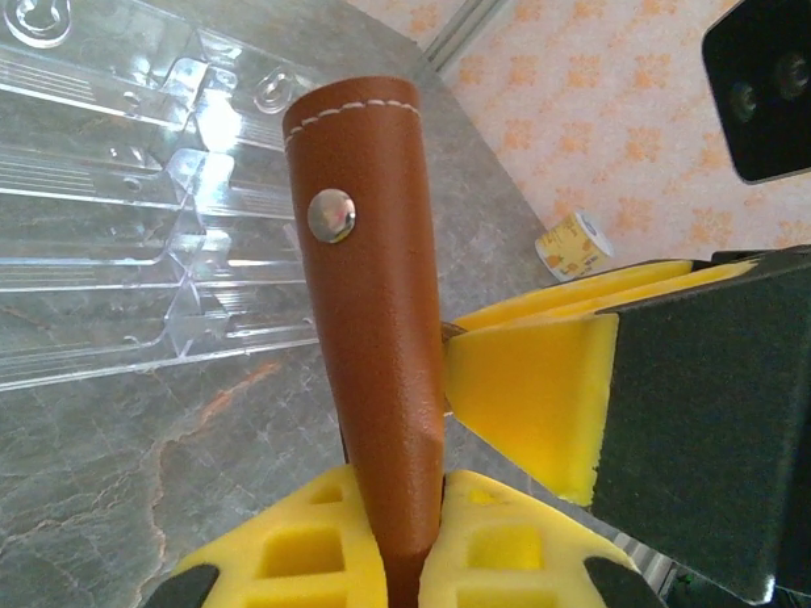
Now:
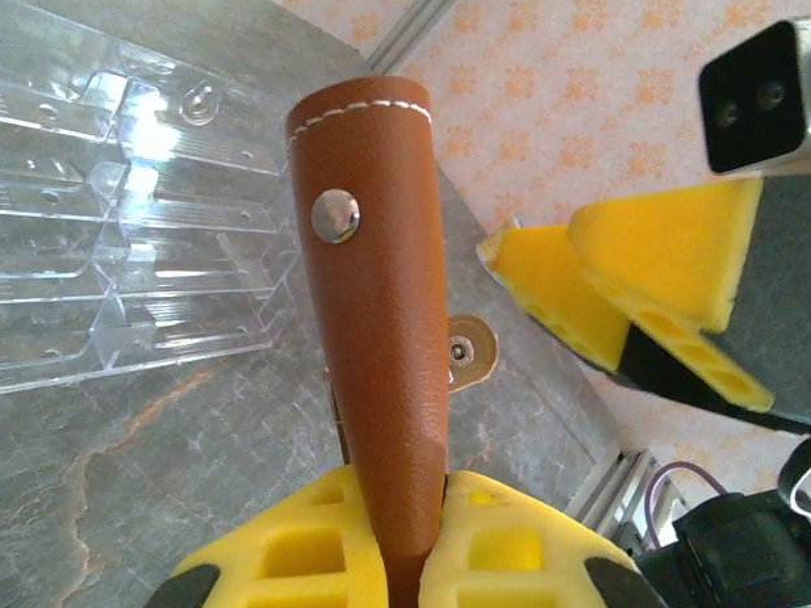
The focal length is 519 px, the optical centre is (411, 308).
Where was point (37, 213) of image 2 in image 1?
[119, 200]
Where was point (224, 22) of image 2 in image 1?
[287, 16]
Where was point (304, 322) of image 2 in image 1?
hidden
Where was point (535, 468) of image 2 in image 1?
hidden
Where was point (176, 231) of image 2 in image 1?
[246, 220]
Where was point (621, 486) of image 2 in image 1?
hidden
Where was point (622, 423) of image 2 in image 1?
hidden
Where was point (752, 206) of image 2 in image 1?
moved
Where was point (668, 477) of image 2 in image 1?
hidden
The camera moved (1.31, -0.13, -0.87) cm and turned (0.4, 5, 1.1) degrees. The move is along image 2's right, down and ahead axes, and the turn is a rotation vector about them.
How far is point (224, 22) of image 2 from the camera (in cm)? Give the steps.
Same point in image 1: (287, 16)
Lens distortion: small
With the camera's turn undone = (287, 16) rotated by (-0.4, -5, -1.1) degrees = (233, 16)
Disparity in x = 233 − 224 = 9 px, too small to triangulate
Depth ≈ 53.3 cm
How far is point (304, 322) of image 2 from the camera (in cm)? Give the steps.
Same point in image 1: hidden, so can't triangulate
Depth ≈ 34.4 cm
